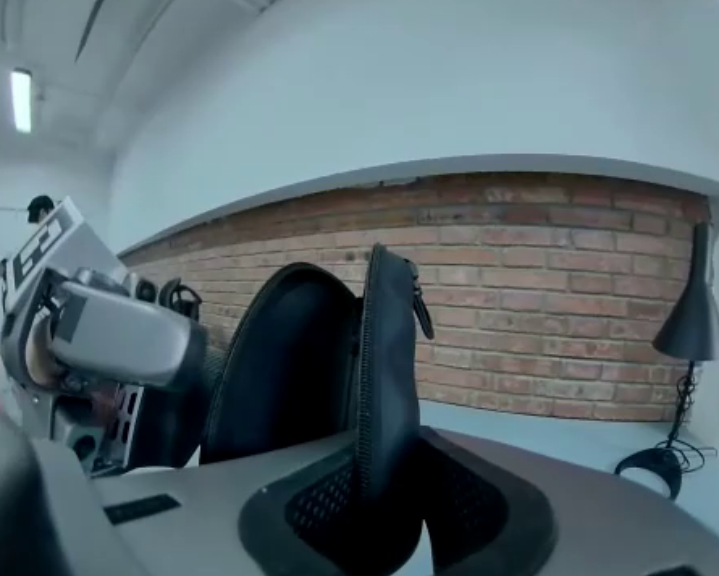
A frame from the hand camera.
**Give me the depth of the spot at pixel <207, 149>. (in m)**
1.162 m.

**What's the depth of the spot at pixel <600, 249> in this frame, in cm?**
45.3 cm.

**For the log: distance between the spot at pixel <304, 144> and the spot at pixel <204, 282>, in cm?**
99.2 cm.

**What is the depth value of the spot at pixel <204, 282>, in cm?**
134.4 cm.

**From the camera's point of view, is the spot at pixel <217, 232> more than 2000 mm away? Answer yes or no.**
No.

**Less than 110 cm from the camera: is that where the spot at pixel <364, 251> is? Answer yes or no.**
Yes.

